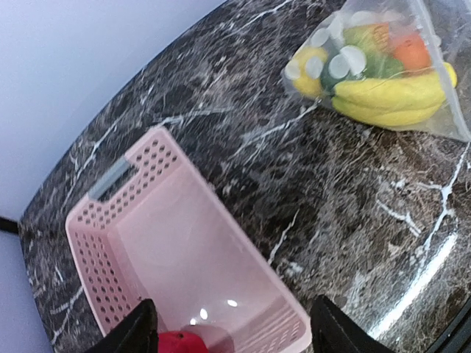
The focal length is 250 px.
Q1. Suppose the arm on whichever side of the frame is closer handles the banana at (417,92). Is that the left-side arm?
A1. no

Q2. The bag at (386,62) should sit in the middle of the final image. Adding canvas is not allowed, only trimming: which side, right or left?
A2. left

